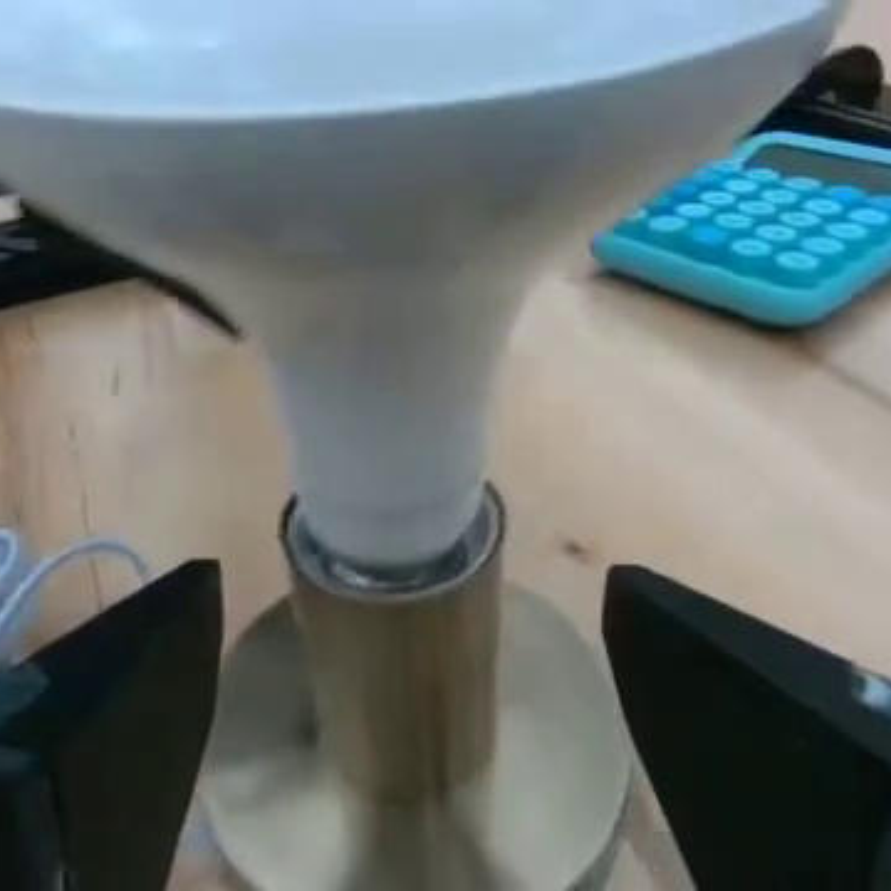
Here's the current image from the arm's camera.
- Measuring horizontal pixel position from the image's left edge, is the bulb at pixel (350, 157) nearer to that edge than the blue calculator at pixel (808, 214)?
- yes
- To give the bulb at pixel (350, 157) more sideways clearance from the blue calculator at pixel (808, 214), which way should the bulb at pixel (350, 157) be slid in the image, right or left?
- left
